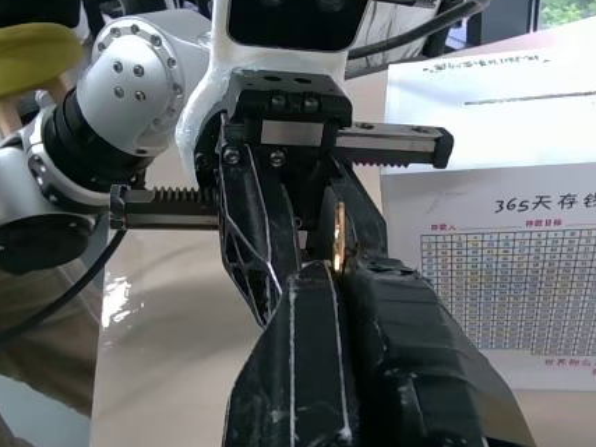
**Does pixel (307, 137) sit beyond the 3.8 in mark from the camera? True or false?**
True

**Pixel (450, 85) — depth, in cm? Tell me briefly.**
From the viewpoint of this photo, pixel (450, 85) is 28.6 cm away.

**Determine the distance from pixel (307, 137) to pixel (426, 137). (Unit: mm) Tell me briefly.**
A string stretched from pixel (307, 137) to pixel (426, 137) would measure 65 mm.

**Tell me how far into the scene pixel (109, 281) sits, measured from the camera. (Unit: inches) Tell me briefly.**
Pixel (109, 281) has a depth from the camera of 17.0 in.

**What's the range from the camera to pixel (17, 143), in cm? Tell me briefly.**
The depth of pixel (17, 143) is 32.3 cm.

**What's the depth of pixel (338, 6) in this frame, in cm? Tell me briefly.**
From the viewpoint of this photo, pixel (338, 6) is 16.4 cm away.

